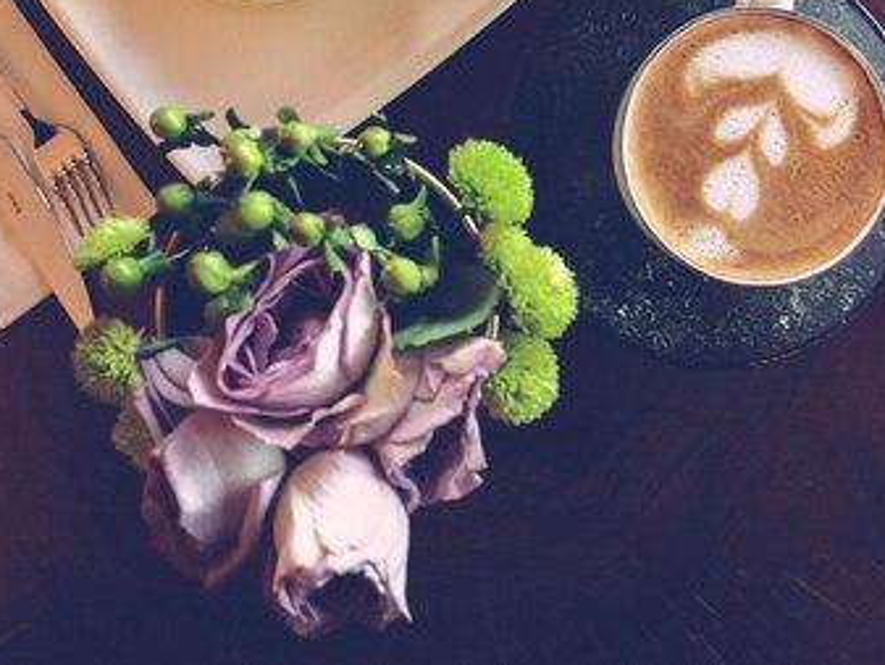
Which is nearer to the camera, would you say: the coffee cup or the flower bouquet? the flower bouquet
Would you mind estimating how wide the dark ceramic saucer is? 6 in
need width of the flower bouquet 5 in
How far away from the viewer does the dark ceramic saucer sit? 24 in
